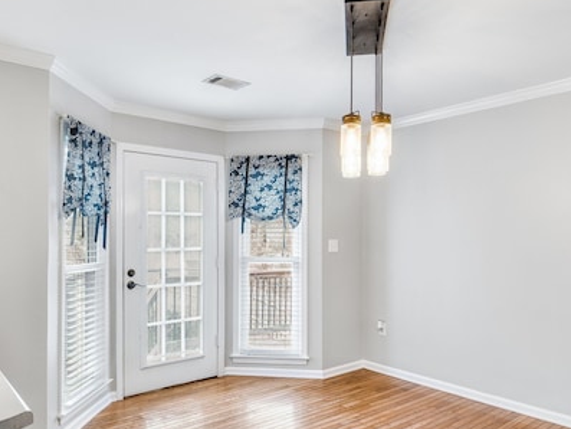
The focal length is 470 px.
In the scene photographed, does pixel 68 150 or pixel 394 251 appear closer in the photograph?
pixel 68 150

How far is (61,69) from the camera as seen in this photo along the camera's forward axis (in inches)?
114

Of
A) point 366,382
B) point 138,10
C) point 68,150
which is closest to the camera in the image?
point 138,10

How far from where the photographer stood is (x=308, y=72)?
3.07 metres

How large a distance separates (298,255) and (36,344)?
2.28 metres

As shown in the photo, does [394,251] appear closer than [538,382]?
No

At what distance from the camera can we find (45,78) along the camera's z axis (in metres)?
2.75

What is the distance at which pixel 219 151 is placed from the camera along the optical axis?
4326 mm

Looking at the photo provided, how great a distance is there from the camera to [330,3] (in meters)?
2.15

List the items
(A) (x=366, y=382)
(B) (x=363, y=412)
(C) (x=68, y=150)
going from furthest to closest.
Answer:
(A) (x=366, y=382), (B) (x=363, y=412), (C) (x=68, y=150)

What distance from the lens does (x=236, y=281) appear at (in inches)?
169

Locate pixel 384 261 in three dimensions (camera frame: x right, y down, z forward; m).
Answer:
(0.93, 0.44, 4.42)

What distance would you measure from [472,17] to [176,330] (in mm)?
3161

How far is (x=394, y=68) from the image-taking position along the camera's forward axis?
3018mm

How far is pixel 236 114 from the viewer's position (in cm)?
407

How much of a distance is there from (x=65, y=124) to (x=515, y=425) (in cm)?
360

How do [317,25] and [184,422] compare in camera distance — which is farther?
[184,422]

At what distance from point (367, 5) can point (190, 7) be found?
2.65 ft

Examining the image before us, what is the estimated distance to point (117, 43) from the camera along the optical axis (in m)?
2.59

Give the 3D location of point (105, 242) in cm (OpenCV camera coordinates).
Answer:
(-134, 21, 348)

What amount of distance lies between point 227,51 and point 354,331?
2.92 metres

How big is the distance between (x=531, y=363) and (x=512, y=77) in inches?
80.0

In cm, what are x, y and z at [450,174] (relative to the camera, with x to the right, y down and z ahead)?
(138, -33, 396)
